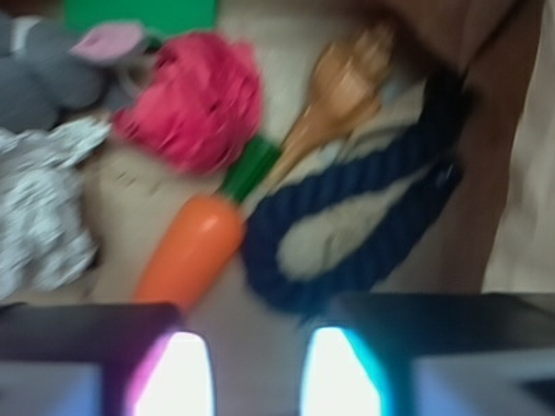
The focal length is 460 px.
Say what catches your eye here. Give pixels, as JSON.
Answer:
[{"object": "orange carrot", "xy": [190, 254]}]

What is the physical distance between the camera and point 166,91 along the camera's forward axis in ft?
0.51

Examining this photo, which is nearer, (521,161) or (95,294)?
(521,161)

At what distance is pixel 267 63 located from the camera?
18.6 centimetres

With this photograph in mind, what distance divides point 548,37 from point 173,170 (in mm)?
141

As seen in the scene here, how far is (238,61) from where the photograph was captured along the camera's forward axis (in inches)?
6.55

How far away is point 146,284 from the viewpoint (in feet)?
0.61

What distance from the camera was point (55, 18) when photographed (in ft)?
0.54

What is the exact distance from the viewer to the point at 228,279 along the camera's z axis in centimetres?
20.0

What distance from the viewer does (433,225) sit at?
20.1 centimetres

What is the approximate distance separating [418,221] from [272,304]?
0.07 m

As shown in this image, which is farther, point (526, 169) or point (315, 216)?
point (315, 216)

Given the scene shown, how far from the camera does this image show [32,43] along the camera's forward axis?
0.14 meters

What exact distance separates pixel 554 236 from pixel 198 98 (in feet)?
0.38

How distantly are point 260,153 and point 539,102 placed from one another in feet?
0.33

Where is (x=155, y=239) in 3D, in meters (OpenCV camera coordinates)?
(-0.053, 0.014, 0.196)

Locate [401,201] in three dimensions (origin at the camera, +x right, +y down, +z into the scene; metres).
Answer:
(0.054, -0.003, 0.200)
